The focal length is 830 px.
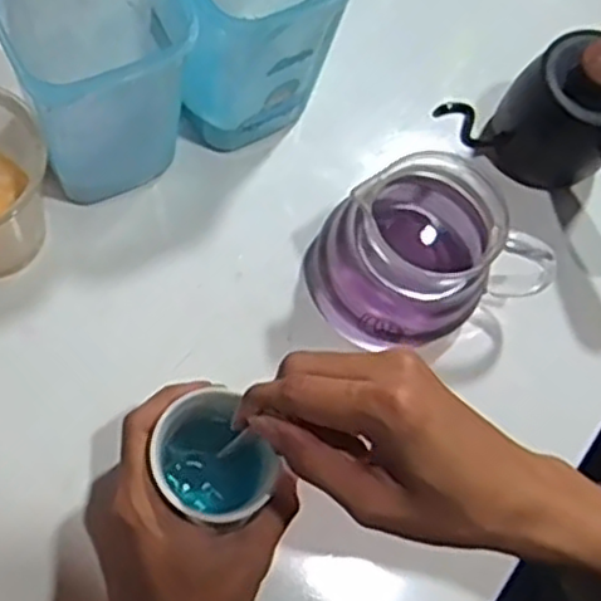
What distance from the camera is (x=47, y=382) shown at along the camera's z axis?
480 mm

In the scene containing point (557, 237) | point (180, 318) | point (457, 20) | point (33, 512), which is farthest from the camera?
point (457, 20)

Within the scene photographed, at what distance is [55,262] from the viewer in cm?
50.1

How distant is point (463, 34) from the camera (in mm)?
778

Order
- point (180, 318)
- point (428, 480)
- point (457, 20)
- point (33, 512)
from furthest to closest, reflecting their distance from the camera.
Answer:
point (457, 20) → point (180, 318) → point (33, 512) → point (428, 480)

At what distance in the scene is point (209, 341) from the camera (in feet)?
1.652

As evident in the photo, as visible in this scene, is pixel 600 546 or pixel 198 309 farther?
pixel 198 309

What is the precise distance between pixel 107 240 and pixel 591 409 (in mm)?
315

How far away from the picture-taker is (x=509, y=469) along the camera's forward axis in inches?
14.20

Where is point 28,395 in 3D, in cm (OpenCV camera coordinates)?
(-16.1, 5.6, 47.4)

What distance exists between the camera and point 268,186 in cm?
54.2

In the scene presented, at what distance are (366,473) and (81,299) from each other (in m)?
0.228

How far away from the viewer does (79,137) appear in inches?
17.50

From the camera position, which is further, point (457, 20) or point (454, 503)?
point (457, 20)

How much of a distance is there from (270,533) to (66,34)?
29.9 cm

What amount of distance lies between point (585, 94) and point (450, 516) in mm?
277

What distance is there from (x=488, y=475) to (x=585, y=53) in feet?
0.905

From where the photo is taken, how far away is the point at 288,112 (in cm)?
53.5

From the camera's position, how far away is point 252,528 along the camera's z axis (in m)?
0.411

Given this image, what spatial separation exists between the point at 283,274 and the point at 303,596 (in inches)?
7.41

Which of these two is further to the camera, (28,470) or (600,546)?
(28,470)

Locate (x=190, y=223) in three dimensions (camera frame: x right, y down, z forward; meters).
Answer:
(-0.071, -0.050, 0.523)

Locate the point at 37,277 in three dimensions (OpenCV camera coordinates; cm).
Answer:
(-16.4, -1.4, 49.7)
